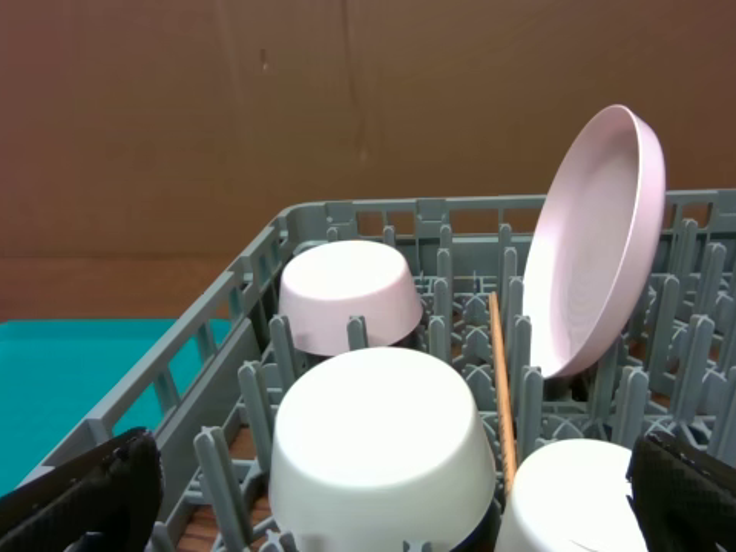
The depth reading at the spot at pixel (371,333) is 36 cm.
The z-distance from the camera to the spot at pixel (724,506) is 7 cm.
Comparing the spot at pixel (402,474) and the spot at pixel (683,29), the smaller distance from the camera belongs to the spot at pixel (402,474).
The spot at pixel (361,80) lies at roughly 56 cm from the camera.
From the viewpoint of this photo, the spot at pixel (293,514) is 22 cm away.
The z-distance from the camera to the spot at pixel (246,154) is 63 cm.
